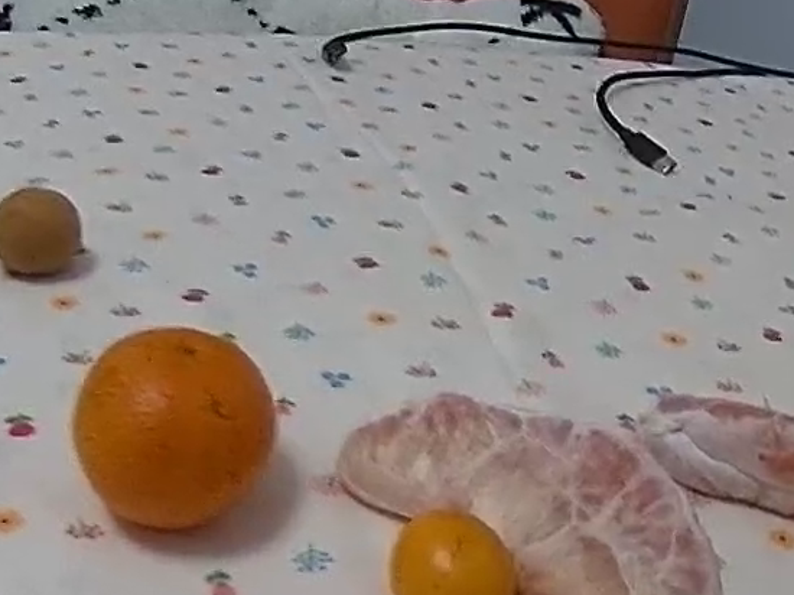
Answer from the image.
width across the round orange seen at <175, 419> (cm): 4
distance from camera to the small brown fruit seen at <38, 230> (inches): 11
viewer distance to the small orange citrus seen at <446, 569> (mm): 198
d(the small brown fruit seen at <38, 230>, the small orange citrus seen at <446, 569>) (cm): 16
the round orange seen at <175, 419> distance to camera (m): 0.20
